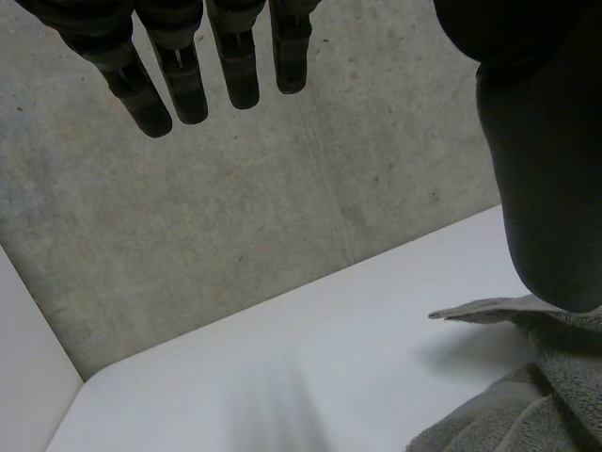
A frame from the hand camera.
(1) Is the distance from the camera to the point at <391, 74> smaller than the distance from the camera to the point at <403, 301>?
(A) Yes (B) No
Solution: (B)
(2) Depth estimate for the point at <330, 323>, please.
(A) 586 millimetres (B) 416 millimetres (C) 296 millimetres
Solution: (A)
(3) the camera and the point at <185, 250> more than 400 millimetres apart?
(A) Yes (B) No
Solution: (A)
